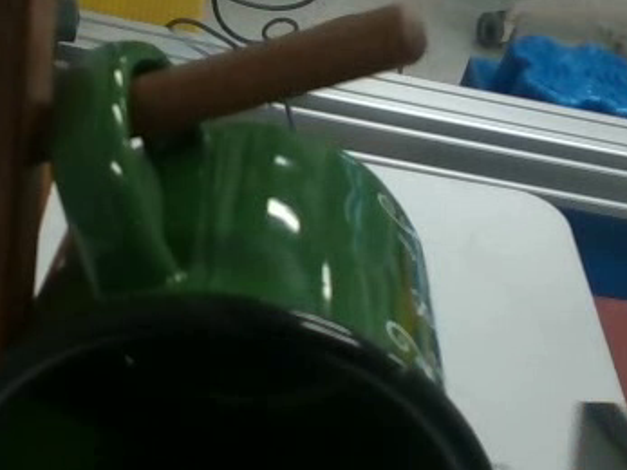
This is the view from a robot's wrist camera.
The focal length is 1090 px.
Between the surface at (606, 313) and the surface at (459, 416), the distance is 93.4 centimeters.
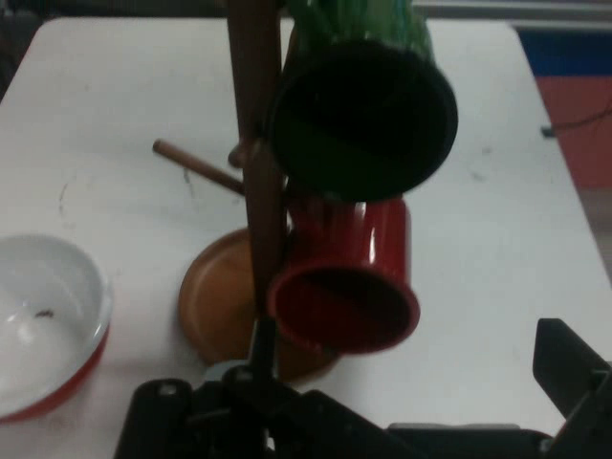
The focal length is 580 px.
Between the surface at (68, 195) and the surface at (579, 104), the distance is 97.1 centimeters.
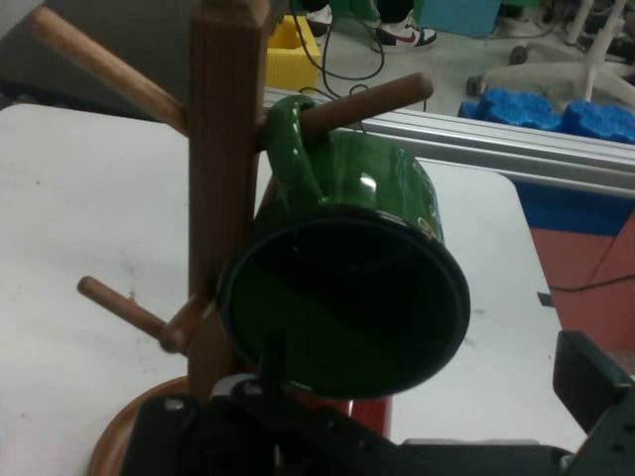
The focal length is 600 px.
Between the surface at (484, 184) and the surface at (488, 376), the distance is 28.3 centimeters.
